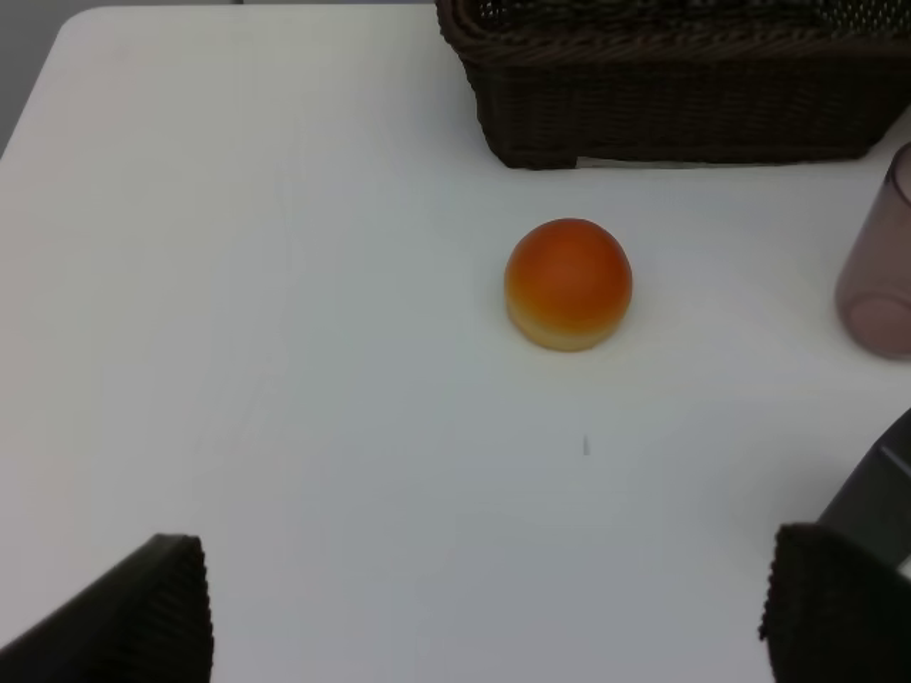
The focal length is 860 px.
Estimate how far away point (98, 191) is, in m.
0.51
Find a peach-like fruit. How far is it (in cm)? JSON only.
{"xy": [568, 282], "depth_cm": 42.3}
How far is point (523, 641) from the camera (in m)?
0.37
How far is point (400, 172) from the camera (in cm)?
52.7
